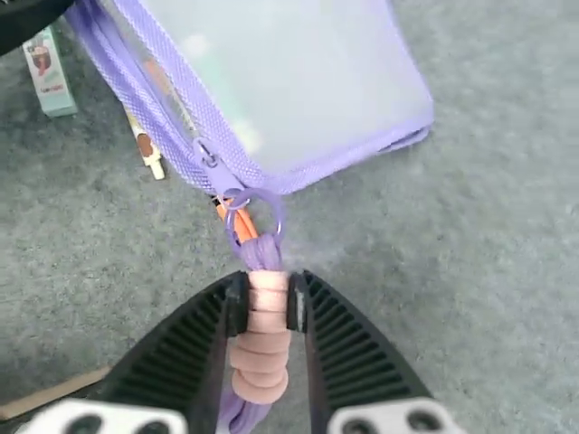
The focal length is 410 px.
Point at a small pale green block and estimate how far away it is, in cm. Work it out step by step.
Pixel: (49, 64)
Edge pixels: (31, 79), (62, 69)
Apparent span = √((62 - 31)² + (79 - 69)²) = 33 px
Physical span ≈ 1.7 cm
Depth = focal length · physical span / apparent span = 410 · 1.7 / 33 = 21.1 cm
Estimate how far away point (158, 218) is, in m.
0.26
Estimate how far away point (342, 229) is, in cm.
29.6
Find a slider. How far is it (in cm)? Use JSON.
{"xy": [211, 165], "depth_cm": 18.4}
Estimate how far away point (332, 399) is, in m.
0.08
